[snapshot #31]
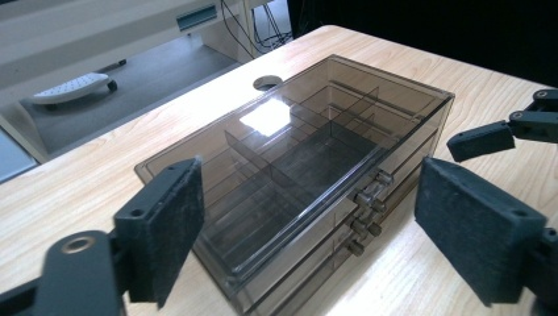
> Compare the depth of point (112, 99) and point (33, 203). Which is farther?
point (112, 99)
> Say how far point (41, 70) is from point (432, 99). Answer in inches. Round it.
53
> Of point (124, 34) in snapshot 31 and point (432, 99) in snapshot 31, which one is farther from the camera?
point (124, 34) in snapshot 31
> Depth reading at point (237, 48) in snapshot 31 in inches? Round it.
67
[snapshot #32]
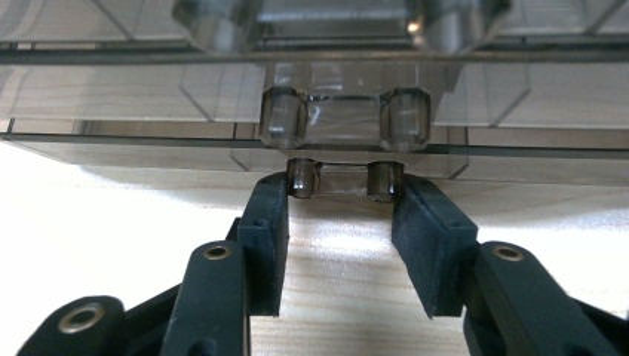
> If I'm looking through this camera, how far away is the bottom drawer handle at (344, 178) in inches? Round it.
3
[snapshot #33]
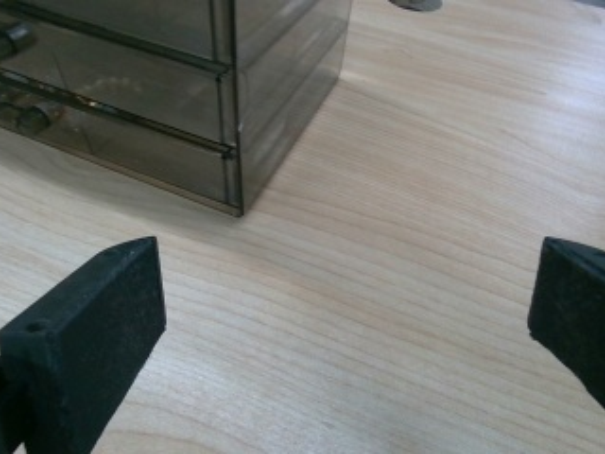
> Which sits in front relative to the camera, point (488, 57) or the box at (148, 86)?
box at (148, 86)
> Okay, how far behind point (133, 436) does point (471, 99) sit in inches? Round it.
5
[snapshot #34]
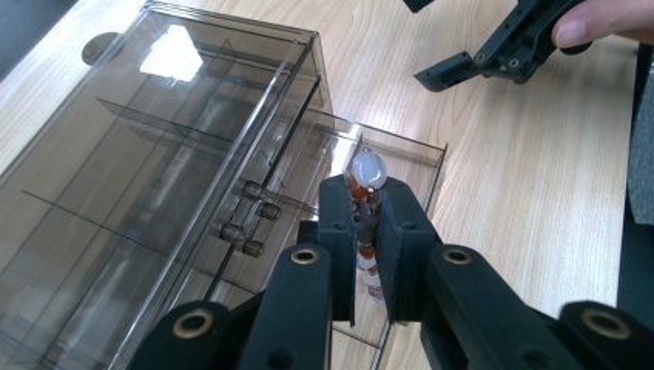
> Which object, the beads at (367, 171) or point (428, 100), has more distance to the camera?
point (428, 100)
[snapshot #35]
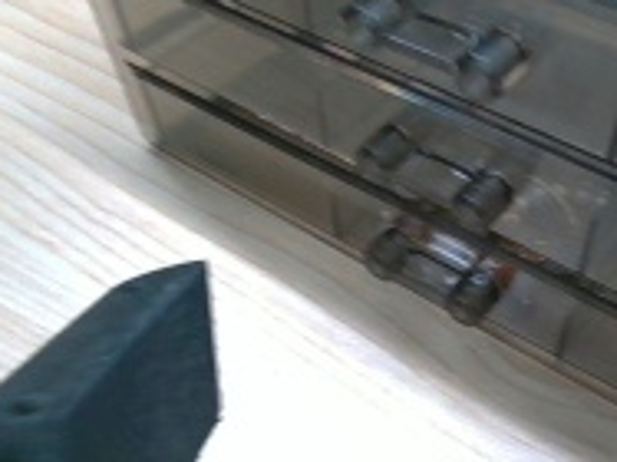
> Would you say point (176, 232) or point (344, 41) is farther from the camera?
point (176, 232)
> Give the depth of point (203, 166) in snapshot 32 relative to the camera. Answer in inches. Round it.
4
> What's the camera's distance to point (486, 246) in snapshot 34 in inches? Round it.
10
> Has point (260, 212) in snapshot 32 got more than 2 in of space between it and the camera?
Yep.
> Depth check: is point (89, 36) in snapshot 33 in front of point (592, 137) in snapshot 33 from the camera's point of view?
Yep.
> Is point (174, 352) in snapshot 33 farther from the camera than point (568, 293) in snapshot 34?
Nope.
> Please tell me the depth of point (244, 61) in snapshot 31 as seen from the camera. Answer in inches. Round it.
69
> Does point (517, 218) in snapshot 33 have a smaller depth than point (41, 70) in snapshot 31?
Yep.
